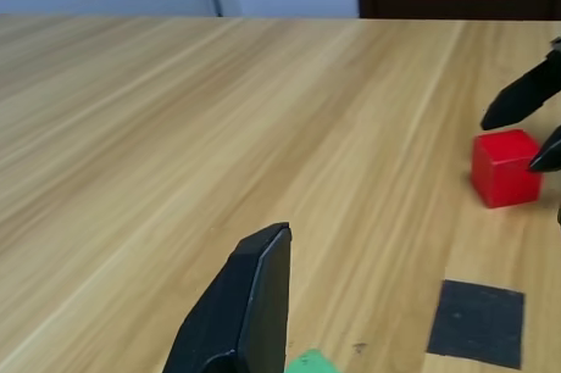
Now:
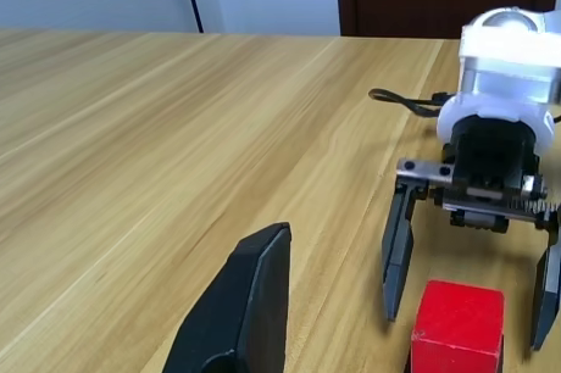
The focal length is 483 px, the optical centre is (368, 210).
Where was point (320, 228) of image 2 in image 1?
[349, 198]
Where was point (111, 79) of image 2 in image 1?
[142, 62]
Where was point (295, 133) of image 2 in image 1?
[322, 111]
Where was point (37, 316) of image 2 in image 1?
[90, 275]
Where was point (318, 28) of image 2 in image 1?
[336, 13]
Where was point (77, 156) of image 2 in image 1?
[115, 133]
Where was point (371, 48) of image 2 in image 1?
[393, 29]
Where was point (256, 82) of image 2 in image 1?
[282, 63]
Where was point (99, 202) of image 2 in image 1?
[139, 175]
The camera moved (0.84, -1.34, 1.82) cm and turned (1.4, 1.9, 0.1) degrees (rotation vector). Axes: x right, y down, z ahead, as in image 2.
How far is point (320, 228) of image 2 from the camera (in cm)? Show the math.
Match in image 1: (349, 198)
Lens distortion: small
Without the rotation = (349, 198) rotated by (-1.4, -1.9, -0.1) degrees = (333, 210)
Disparity in y = 210 - 228 = -18 px
Pixels from centre = 210 - 210 = 0 px
Depth = (focal length * move down - pixels from centre * move ahead) / disparity = (483 * (-1.34) - 0 * 1.82) / (-18) = (-647.22 - 0) / (-18) = -647.22 / (-18) = 36.0 cm
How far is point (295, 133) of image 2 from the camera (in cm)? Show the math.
Match in image 1: (322, 111)
Lens distortion: small
Without the rotation = (322, 111) rotated by (-1.4, -1.9, -0.1) degrees = (306, 123)
Disparity in x = 306 - 295 = 11 px
Pixels from centre = 306 - 368 = -62 px
Depth = (focal length * move right - pixels from centre * move ahead) / disparity = (483 * 0.84 - (-62) * 1.82) / 11 = (405.72 - (-112.84)) / 11 = 518.56 / 11 = 47.1 cm
